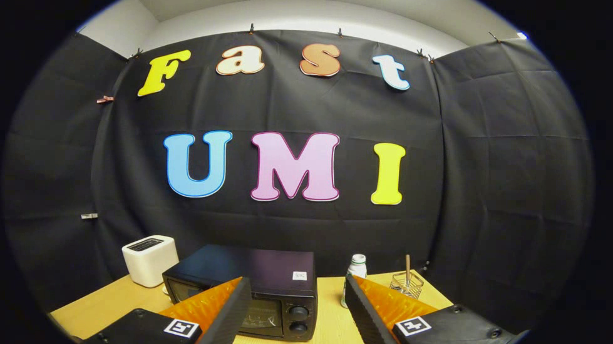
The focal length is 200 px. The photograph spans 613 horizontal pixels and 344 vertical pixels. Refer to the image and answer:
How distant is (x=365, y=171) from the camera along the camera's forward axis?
88.3cm

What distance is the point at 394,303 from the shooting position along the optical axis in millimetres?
85

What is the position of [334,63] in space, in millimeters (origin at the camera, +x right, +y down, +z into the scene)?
(144, -650, 918)

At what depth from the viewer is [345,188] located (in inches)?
33.98

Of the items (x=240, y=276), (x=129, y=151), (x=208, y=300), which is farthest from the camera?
(x=129, y=151)

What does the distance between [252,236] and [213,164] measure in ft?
1.257

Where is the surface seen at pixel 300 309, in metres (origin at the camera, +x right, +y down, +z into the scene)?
(-0.009, 0.279, 0.285)

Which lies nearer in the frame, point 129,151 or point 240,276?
point 240,276

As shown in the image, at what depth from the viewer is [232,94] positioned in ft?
2.732

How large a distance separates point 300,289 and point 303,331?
0.115 m

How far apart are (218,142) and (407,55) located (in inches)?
50.21

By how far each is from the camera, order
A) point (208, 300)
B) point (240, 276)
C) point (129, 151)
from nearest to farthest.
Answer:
point (208, 300)
point (240, 276)
point (129, 151)

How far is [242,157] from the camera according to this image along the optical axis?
0.817 m

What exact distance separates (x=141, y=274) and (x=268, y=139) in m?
0.763

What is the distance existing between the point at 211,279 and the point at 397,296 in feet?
1.218

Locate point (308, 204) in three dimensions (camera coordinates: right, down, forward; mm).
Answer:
(8, 152, 835)

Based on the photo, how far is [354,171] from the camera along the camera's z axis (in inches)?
34.48

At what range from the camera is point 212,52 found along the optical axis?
83.5 cm

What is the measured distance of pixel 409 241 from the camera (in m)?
0.887

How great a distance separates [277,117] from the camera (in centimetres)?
85.0

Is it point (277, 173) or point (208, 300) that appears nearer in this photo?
point (208, 300)

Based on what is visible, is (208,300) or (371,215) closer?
(208,300)

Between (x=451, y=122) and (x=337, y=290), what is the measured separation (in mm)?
1133
